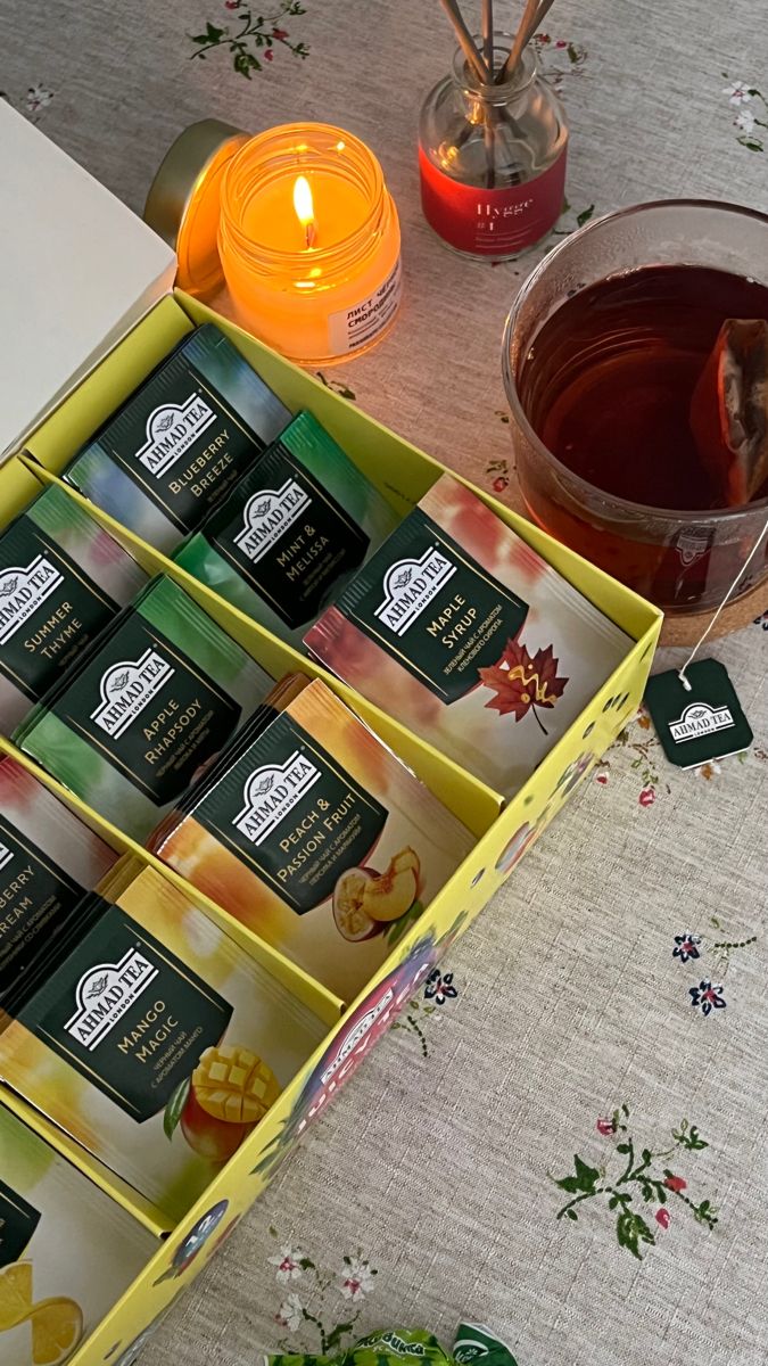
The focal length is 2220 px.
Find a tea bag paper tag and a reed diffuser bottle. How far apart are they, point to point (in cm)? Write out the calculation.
Tea bag paper tag: pixel (698, 715), depth: about 63.8 cm
Reed diffuser bottle: pixel (494, 150), depth: about 66.1 cm
Offset in the image plane: about 17.7 cm
Depth offset = 66.1 - 63.8 = 2.3 cm
Total distance = sqrt(offset in the image plane^2 + depth offset^2) = sqrt(17.7^2 + 2.3^2) = 17.8 cm
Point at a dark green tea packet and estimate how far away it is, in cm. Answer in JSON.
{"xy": [145, 709], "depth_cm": 60.6}
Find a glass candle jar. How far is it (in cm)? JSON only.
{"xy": [310, 244], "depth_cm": 66.8}
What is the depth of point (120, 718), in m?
0.603
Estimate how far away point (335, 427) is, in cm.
63.8
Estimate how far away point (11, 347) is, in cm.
62.0
